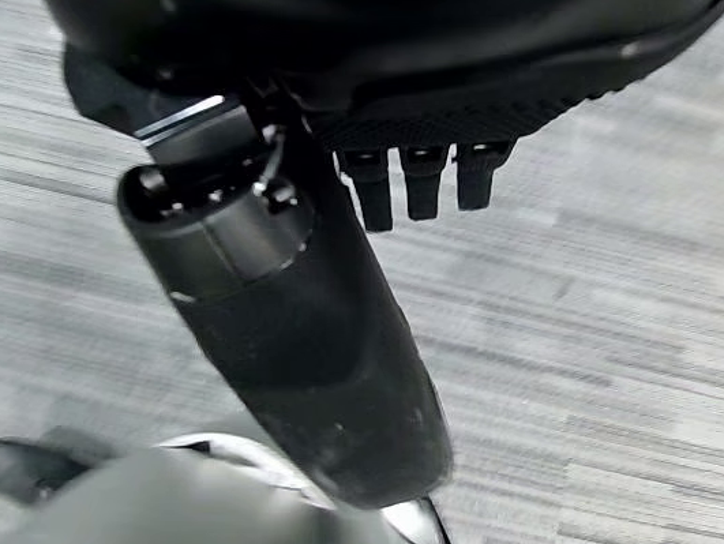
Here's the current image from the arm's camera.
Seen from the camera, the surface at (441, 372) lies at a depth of 57.0 centimetres.
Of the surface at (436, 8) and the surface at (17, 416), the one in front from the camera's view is the surface at (436, 8).
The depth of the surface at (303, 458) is 9.3 centimetres.
